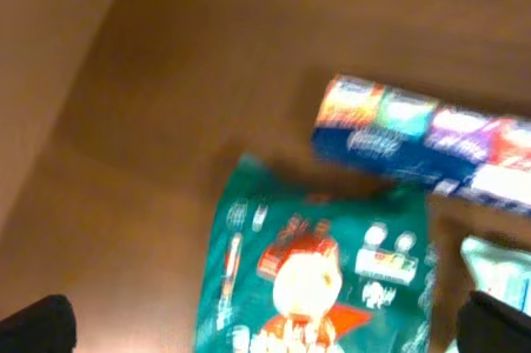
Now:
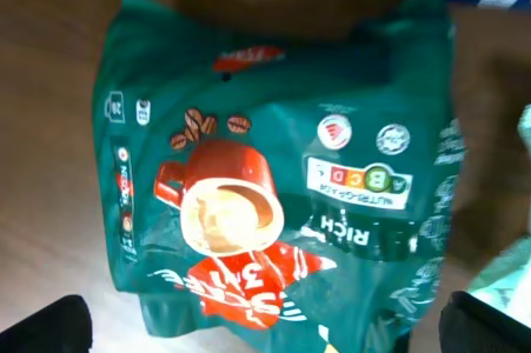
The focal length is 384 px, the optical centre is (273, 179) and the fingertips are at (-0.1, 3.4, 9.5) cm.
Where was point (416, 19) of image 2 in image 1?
[407, 190]
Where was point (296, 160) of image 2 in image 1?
[351, 249]
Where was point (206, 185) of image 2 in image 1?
[298, 259]
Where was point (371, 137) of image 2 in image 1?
[394, 239]
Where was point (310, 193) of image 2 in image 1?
[358, 271]
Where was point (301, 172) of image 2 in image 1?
[353, 257]
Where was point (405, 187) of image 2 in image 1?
[412, 268]
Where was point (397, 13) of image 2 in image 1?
[395, 188]
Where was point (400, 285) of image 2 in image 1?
[409, 337]
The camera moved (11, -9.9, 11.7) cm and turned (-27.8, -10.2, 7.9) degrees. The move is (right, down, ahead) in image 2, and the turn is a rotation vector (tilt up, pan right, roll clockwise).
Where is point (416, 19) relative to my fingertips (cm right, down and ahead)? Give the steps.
Same point in image 1: (407, 190)
Lens distortion: small
Corrected for the turn = (407, 190) rotated by (27.8, 10.2, -7.9) degrees = (501, -48)
Parallax in x = 501 - 416 = 85 px
Pixels from centre = 501 - 273 = 228 px
Depth = (focal length × move right - pixels from centre × move ahead) / parallax = (384 × 11 - 228 × 11.7) / 85 = (4224 - 2667.6) / 85 = 1556.4 / 85 = 18.3 cm
Right of the camera = (x - centre x) × depth / focal length = (416 - 273) × 18.3 / 384 = 6.8 cm
Down from the camera = (y - centre y) × depth / focal length = (19 - 179) × 18.3 / 384 = -7.6 cm
Offset = (right, down, depth) - fingertips = (6.8, -7.6, 18.3) - (-0.1, 3.4, 9.5) = (6.9, -11.0, 8.8) cm
Would the fingertips close on that exact spot? no
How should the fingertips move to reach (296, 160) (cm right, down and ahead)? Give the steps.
Same point in image 1: (351, 249)
Lens distortion: small
Corrected for the turn = (351, 249) rotated by (27.8, 10.2, -7.9) degrees = (428, 39)
Parallax in x = 428 - 296 = 132 px
Pixels from centre = 428 - 273 = 155 px
Depth = (focal length × move right - pixels from centre × move ahead) / parallax = (384 × 11 - 155 × 11.7) / 132 = (4224 - 1813.5) / 132 = 2410.5 / 132 = 18.3 cm
Right of the camera = (x - centre x) × depth / focal length = (296 - 273) × 18.3 / 384 = 1.1 cm
Down from the camera = (y - centre y) × depth / focal length = (160 - 179) × 18.3 / 384 = -0.9 cm
Offset = (right, down, depth) - fingertips = (1.1, -0.9, 18.3) - (-0.1, 3.4, 9.5) = (1.2, -4.3, 8.8) cm
Would the fingertips close on that exact spot? no
